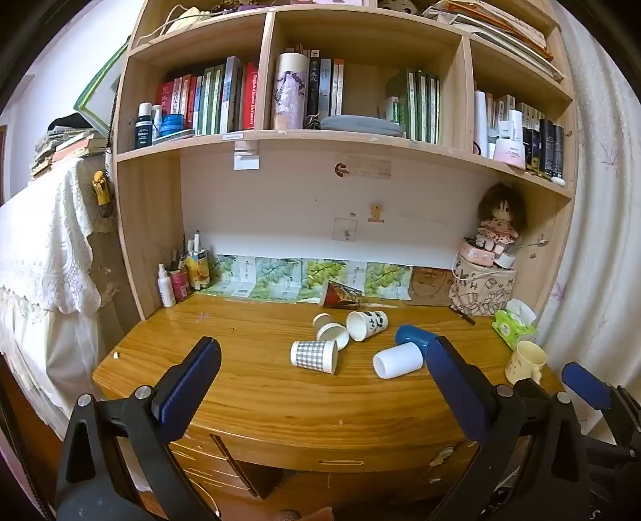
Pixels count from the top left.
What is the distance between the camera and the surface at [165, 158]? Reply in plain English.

I'd estimate 58.4 cm.

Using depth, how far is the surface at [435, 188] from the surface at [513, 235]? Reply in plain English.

Just about 29.7 cm.

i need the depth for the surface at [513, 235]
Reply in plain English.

58.3 cm from the camera.

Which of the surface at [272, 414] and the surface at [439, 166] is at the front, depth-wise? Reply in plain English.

The surface at [272, 414], by the look of it.

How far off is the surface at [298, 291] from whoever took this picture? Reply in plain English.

I'd say 79.1 cm.

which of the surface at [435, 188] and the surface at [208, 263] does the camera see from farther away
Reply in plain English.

the surface at [208, 263]

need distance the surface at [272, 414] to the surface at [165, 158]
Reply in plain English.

Around 73.8 cm.

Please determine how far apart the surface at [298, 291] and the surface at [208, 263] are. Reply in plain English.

Around 33.8 cm.

